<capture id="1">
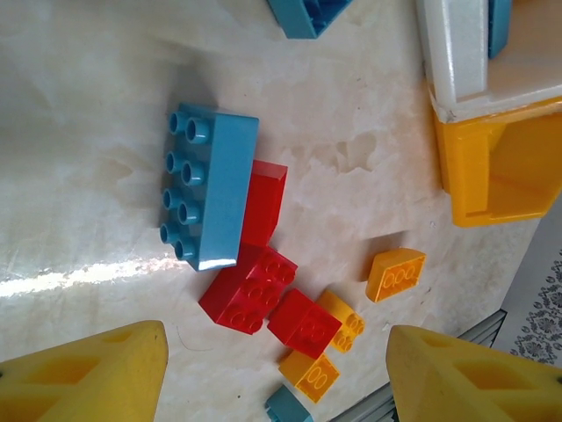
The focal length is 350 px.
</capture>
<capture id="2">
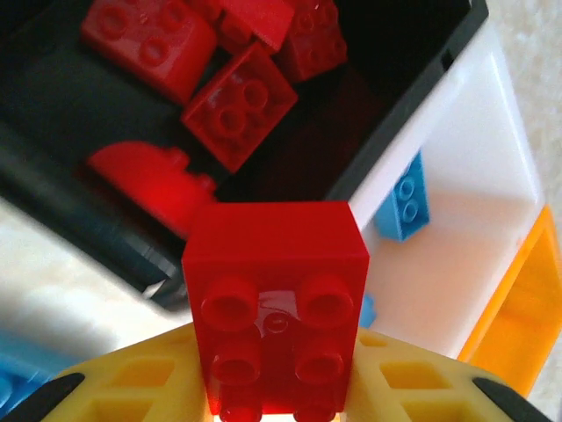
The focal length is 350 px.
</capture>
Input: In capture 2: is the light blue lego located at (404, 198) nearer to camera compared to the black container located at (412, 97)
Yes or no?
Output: No
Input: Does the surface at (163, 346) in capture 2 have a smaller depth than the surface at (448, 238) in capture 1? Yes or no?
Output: Yes
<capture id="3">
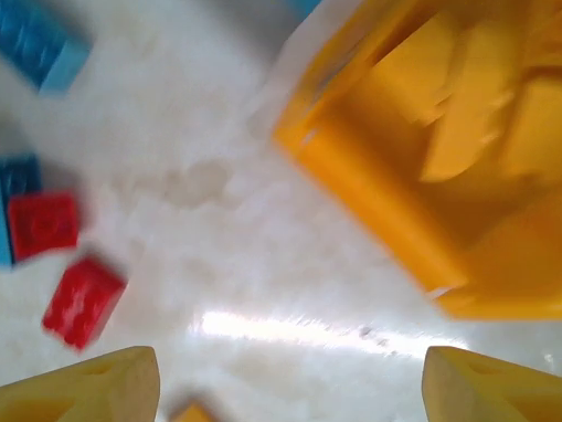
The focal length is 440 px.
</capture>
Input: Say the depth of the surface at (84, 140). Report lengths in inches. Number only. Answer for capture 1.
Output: 5.0
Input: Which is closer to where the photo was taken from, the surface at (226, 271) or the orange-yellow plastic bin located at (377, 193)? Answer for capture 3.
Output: orange-yellow plastic bin located at (377, 193)
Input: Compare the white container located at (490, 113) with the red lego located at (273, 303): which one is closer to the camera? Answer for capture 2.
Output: red lego
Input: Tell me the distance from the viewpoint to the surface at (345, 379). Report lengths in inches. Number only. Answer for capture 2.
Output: 2.9
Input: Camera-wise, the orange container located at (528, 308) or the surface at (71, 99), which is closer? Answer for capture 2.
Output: surface at (71, 99)
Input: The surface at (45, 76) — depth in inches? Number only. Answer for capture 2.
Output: 5.1
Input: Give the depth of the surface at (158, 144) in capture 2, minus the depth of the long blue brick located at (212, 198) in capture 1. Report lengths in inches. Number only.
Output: 1.0
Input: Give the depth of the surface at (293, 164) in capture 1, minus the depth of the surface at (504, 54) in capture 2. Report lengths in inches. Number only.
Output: -3.9
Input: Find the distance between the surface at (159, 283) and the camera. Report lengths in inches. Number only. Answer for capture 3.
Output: 10.5
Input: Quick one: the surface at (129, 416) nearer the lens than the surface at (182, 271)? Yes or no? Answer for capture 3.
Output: Yes
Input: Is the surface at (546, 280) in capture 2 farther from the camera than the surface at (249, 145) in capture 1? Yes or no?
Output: Yes
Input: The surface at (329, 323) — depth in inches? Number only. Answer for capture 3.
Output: 9.7
